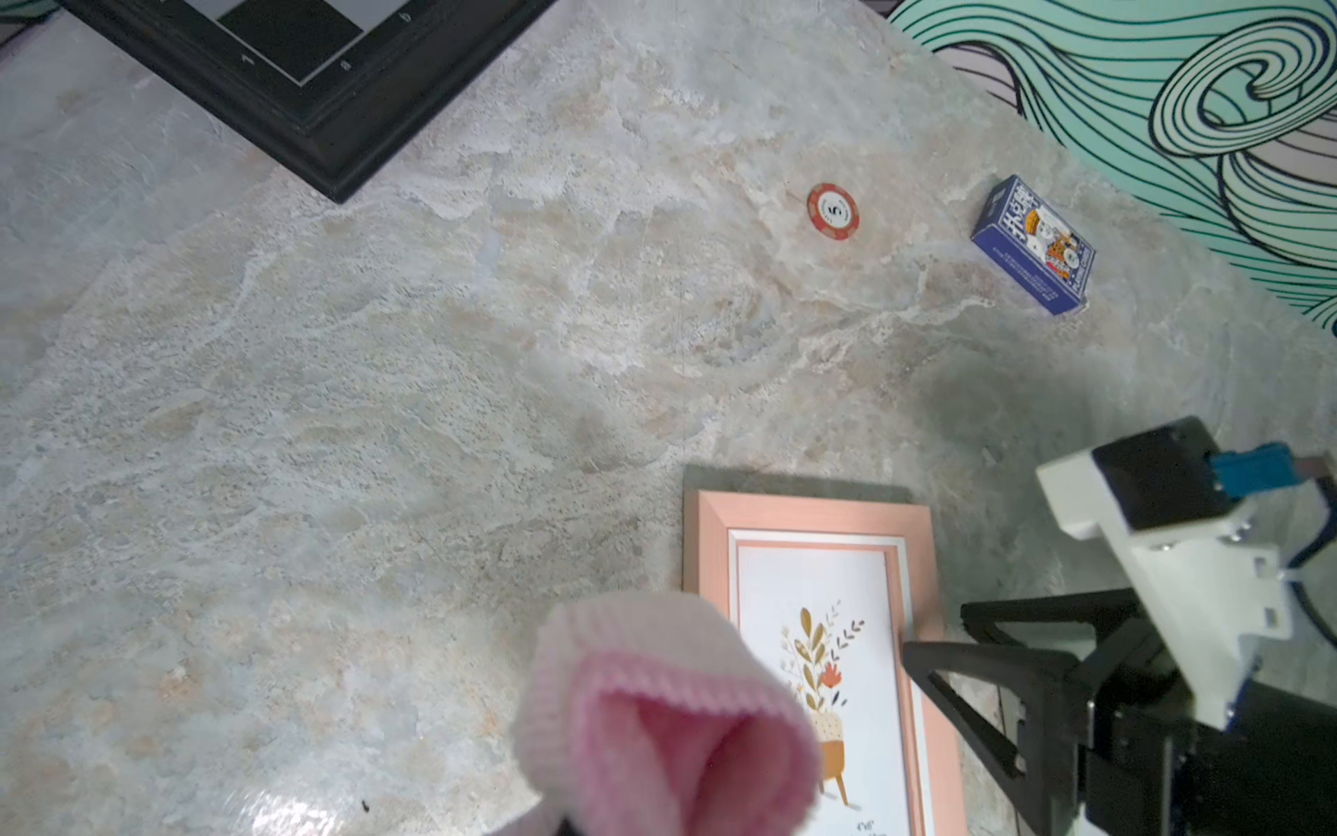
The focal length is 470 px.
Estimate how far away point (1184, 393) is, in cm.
38.4
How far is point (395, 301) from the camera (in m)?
0.23
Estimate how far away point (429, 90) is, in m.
0.25
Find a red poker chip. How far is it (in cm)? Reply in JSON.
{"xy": [833, 210], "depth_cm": 32.2}
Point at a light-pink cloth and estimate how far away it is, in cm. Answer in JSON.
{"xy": [666, 741], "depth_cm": 7.2}
